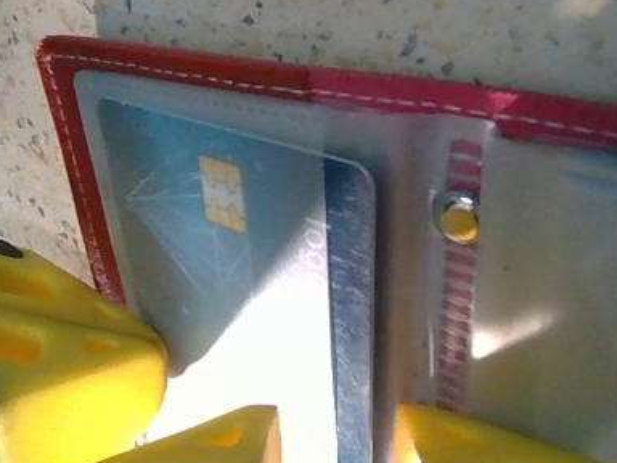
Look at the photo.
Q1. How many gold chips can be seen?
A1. Just one.

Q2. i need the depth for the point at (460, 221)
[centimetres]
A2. 7 centimetres

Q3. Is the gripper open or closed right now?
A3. It looks open.

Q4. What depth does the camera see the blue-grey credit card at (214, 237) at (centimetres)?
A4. 10 centimetres

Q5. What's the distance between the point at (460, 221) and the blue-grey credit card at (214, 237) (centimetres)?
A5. 4 centimetres

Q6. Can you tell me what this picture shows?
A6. A close-up of a red-edged holder with clear plastic pockets, one of them containing a bluish chip card, lying on a speckled surface with yellow gripper fingers in front.

